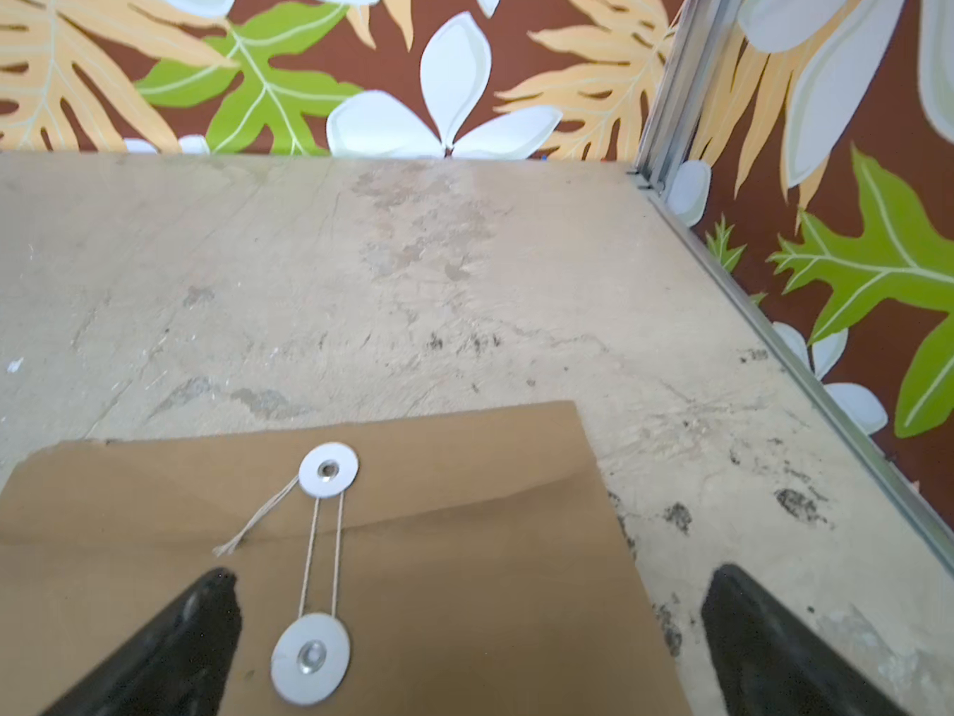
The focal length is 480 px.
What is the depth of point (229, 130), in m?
0.437
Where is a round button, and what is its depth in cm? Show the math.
Position in the image: (309, 664)
Endpoints: (277, 642), (344, 676)
Size in the image = √((344 − 277)² + (676 − 642)²) = 75 px
Physical size ≈ 2.5 cm
Distance = focal length × physical size ÷ size in the image = 480 × 2.5 ÷ 75 = 16.0 cm
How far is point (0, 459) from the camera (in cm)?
19.6
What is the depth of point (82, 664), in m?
0.149
